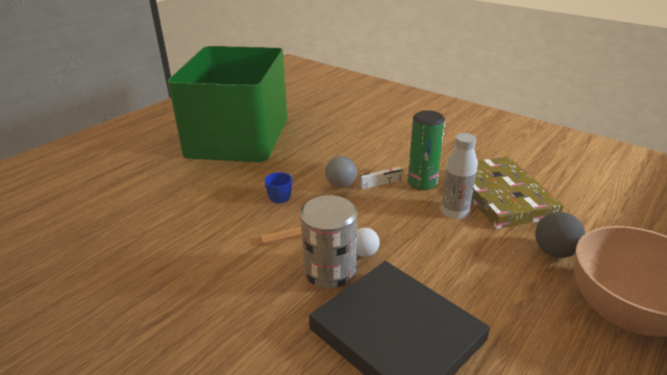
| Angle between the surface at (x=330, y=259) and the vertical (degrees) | 0 |
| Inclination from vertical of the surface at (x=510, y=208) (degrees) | 88 |
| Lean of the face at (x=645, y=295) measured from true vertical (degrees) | 89 |
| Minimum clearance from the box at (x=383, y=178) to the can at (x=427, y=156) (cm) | 1.0 |
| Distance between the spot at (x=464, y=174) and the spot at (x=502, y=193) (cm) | 10.7 |
